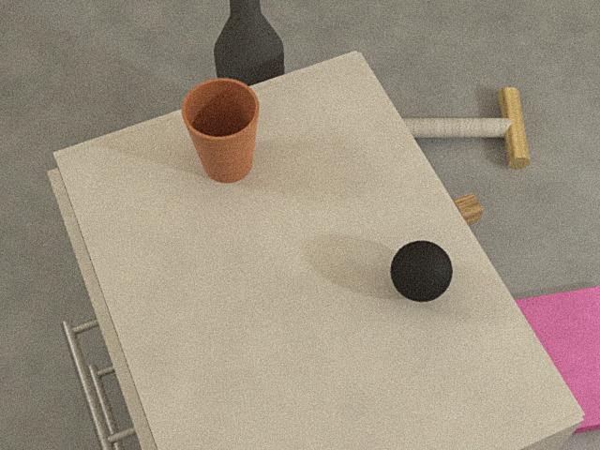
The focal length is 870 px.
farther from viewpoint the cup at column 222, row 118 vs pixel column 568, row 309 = pixel column 568, row 309
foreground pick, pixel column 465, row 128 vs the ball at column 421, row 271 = the ball at column 421, row 271
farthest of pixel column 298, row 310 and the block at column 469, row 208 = the block at column 469, row 208
